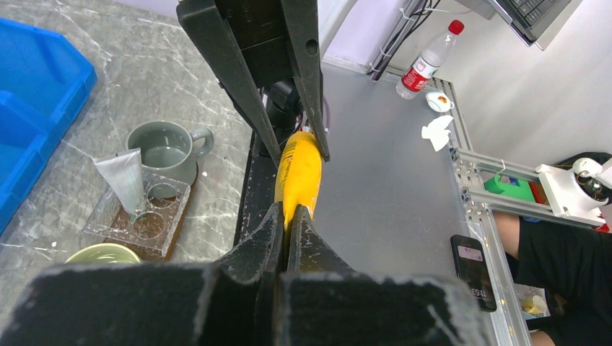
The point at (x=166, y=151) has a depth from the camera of 0.533 metres.
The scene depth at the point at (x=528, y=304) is 1.285 metres.
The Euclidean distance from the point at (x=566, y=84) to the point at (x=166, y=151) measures 1.504 metres.
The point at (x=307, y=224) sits 0.114 metres from the camera.
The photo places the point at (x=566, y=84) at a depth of 1.237 metres.
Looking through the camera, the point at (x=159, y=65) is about 0.680 metres away.
